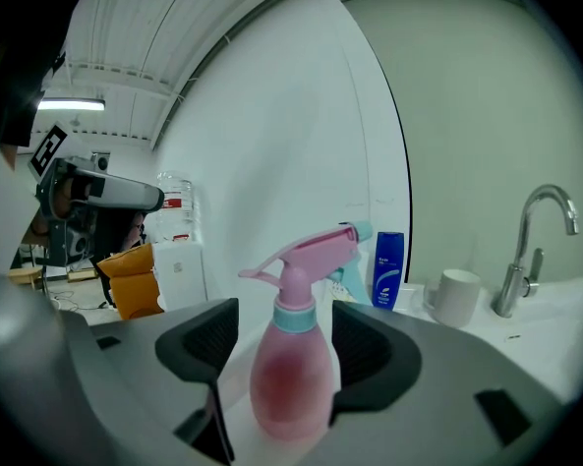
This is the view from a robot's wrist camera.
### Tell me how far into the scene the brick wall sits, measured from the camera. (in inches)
No brick wall in view, so I can't say.

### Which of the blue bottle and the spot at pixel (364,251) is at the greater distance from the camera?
The spot at pixel (364,251), by depth.

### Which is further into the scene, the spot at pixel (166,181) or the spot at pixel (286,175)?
I think the spot at pixel (166,181).

